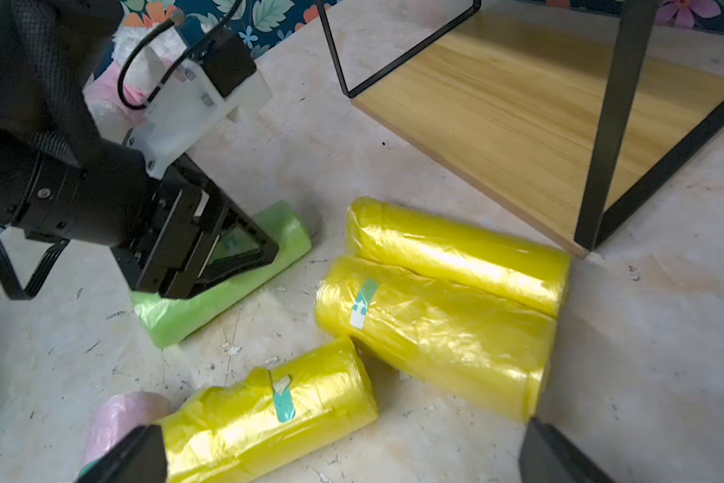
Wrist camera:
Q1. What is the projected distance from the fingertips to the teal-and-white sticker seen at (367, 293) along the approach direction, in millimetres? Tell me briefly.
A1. The teal-and-white sticker seen at (367, 293): 140 mm.

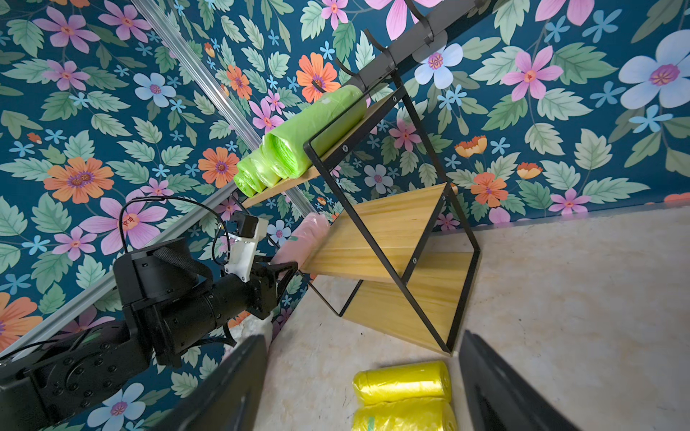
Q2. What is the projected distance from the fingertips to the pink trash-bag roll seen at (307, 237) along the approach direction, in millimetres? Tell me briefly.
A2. The pink trash-bag roll seen at (307, 237): 338 mm.

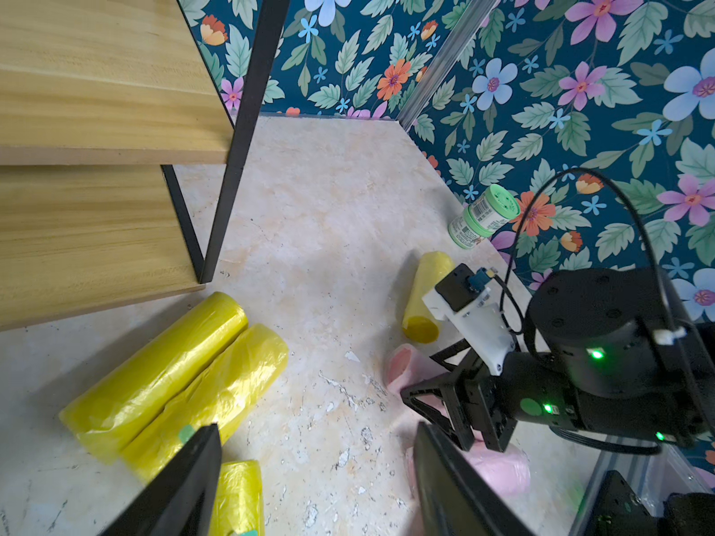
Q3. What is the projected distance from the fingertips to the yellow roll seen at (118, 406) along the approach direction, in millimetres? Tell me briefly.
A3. The yellow roll seen at (118, 406): 85 mm.

